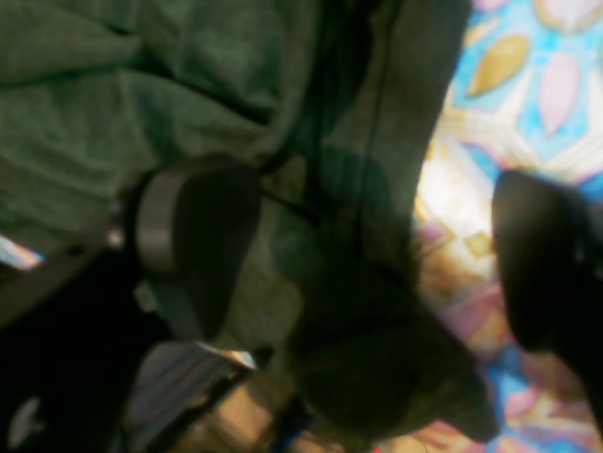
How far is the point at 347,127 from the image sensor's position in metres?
0.12

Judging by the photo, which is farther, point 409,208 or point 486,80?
point 409,208

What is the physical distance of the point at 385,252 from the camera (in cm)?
11.5

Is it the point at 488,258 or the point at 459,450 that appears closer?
the point at 488,258

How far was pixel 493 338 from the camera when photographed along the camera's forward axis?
0.12 metres

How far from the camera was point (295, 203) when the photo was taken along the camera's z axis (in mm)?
113

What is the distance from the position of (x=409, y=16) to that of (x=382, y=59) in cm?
1.1

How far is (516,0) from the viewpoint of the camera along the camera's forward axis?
88mm

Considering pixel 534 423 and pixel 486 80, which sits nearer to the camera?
pixel 486 80

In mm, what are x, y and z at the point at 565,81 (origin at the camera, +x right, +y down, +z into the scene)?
(59, -32, 89)

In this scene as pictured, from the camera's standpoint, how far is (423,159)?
0.374 feet

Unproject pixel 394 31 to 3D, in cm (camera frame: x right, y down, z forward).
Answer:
(2.0, -4.3, 9.2)

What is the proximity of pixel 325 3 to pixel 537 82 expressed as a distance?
0.168 feet

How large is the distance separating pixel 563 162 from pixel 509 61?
0.03 m

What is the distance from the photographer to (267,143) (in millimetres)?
110

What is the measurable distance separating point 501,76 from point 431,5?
0.91 inches

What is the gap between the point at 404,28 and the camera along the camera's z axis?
0.09 metres

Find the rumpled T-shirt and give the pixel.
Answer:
(91,73)
